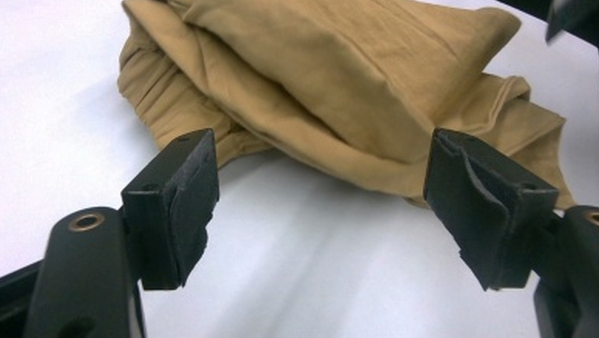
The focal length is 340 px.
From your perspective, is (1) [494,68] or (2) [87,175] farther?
(1) [494,68]

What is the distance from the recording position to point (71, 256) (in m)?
0.061

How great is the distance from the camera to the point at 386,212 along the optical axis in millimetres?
203

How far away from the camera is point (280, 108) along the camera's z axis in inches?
6.52

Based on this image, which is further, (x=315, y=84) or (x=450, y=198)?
(x=315, y=84)

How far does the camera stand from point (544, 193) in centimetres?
6.9

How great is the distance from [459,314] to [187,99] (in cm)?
18.1

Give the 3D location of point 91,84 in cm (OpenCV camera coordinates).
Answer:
(-13.8, -5.7, 22.1)

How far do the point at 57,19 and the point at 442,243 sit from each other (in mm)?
318

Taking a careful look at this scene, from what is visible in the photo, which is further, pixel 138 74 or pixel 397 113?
pixel 138 74

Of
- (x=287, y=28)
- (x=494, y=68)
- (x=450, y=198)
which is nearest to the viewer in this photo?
(x=450, y=198)

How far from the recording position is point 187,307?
0.151m

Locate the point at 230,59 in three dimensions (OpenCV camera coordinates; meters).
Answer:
(-0.034, -0.055, 0.167)

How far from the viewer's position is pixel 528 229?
7.2cm

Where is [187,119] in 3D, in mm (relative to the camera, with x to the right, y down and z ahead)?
(-59, -26, 176)

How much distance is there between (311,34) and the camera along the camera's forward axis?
0.480ft

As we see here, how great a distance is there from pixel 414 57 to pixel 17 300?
0.180 m

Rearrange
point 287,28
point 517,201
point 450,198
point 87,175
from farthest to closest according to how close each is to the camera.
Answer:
point 87,175 → point 287,28 → point 450,198 → point 517,201

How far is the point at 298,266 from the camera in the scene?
0.173 meters

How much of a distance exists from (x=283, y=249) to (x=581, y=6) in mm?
188

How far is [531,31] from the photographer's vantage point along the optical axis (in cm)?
40.5
